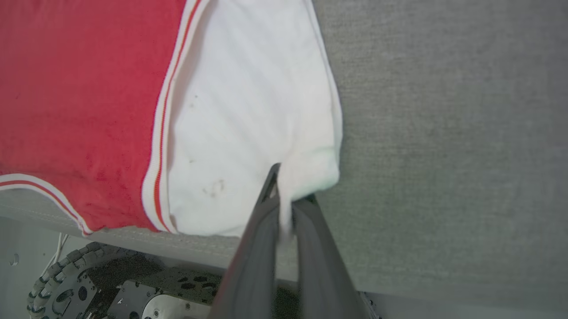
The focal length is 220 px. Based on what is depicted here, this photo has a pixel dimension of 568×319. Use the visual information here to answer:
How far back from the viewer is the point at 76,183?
0.172 m

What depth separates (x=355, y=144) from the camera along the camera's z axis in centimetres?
10.3

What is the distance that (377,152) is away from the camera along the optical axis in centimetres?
10.0

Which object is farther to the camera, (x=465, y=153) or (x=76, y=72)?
(x=76, y=72)

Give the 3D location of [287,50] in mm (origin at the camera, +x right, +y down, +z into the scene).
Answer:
(2, -56, 113)

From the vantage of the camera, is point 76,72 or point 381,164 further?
point 76,72

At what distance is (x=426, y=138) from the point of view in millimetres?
95

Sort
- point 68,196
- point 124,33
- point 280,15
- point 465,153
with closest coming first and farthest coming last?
point 465,153, point 280,15, point 124,33, point 68,196

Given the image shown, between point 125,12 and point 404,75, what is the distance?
186 mm

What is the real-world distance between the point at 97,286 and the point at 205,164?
425mm

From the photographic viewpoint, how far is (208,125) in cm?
12.7

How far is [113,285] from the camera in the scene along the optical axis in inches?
14.59

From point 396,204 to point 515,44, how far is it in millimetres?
88

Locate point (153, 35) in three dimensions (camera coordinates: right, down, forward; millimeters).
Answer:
(-86, -80, 139)

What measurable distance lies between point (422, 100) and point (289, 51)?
68mm

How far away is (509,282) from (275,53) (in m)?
0.155

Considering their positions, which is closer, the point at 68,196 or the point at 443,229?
the point at 443,229

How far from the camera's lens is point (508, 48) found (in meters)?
0.089

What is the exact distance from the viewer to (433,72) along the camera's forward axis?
0.096 m

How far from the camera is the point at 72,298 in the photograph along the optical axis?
14.11 inches

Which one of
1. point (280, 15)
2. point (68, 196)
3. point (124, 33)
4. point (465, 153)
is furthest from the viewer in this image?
point (68, 196)

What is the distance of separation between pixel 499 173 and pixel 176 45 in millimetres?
181

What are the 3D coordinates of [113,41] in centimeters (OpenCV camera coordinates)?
(-12.2, -8.3, 15.0)
